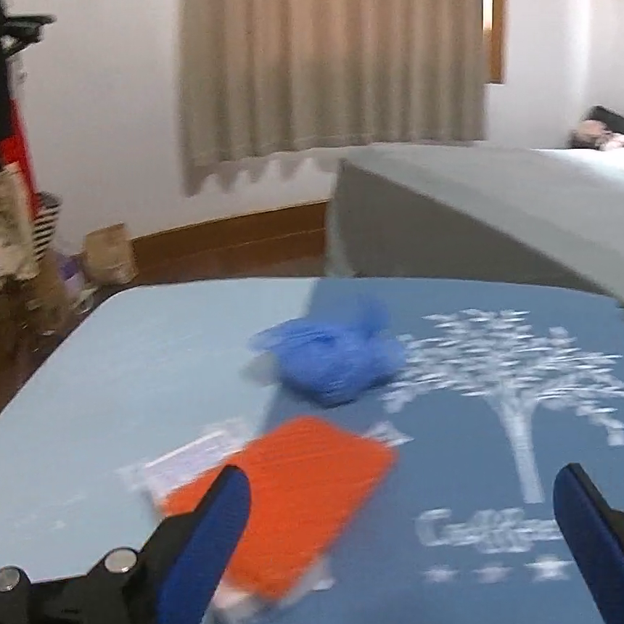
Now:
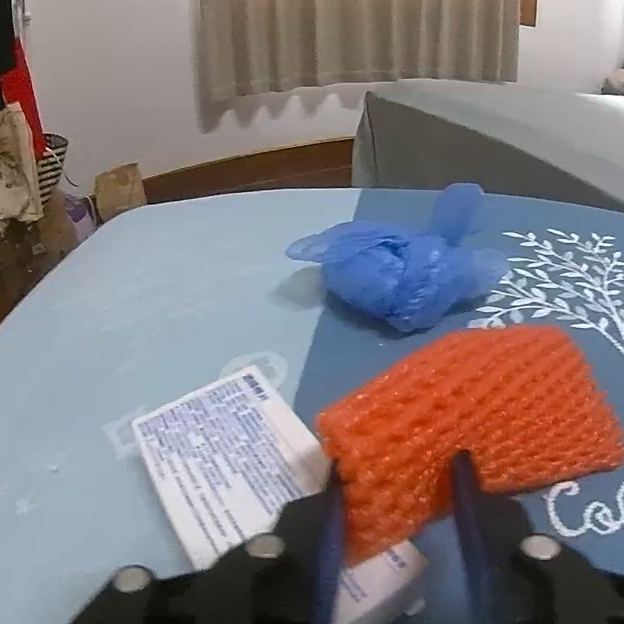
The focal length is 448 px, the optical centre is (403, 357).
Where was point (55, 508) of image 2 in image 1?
[83, 527]
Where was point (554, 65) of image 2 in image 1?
[523, 121]
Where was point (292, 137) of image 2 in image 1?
[270, 201]
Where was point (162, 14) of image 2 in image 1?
[147, 78]
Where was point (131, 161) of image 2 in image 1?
[119, 221]
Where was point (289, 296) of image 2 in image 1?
[252, 375]
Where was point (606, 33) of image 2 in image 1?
[572, 85]
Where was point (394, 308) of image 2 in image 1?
[321, 388]
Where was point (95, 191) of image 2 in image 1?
[85, 250]
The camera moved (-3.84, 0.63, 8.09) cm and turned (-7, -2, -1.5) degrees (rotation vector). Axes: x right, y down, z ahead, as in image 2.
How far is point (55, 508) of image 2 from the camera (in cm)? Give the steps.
In image 1: (83, 527)
Lens distortion: too large to triangulate
Depth by eye ≈ 14.2 cm
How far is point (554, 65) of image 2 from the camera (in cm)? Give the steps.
In image 1: (523, 121)
Lens distortion: too large to triangulate
Depth by eye ≈ 211.3 cm
